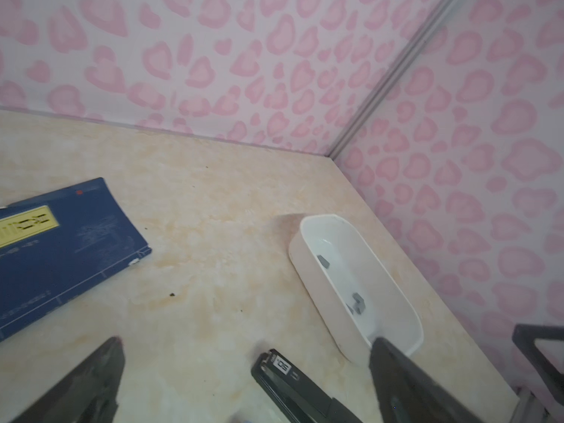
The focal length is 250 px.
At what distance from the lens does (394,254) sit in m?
0.719

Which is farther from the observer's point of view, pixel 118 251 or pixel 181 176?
pixel 181 176

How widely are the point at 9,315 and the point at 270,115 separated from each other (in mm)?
631

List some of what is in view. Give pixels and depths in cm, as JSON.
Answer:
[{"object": "blue booklet", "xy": [31, 256], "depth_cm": 24.0}, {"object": "long black stapler", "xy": [298, 391], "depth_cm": 29.7}]

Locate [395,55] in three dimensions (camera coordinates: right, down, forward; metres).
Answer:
(0.315, -0.416, 0.767)

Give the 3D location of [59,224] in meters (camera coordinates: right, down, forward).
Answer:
(-0.276, 0.016, 0.273)

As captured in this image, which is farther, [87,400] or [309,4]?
[309,4]

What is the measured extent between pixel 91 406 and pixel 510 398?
0.789m

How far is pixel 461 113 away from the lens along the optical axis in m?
0.710

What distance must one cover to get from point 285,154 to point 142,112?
1.312 ft

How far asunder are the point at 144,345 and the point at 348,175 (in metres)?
0.818

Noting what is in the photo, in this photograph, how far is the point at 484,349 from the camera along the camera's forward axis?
0.703 meters

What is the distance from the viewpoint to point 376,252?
67.3cm

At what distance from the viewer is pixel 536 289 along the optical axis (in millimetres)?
638

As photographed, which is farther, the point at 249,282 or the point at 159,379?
the point at 249,282

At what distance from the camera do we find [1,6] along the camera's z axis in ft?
0.948

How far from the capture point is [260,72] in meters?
0.578

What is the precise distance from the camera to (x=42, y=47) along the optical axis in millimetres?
340
